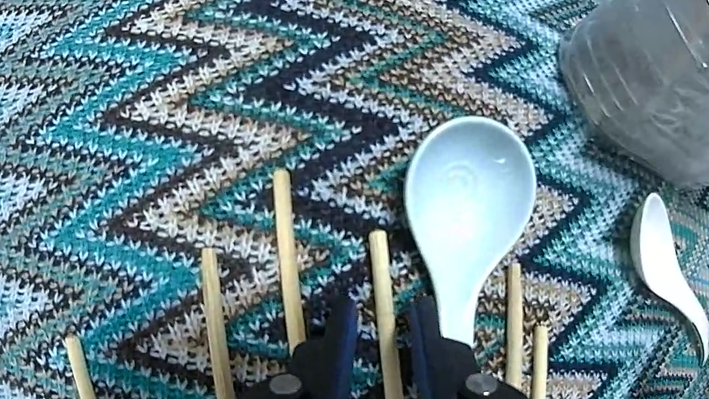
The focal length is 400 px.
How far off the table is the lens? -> 128 millimeters
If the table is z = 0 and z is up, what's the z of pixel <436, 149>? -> 21 millimeters
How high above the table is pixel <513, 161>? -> 20 millimeters
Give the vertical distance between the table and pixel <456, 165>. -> 18 millimeters
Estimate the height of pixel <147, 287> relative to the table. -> 0 millimeters
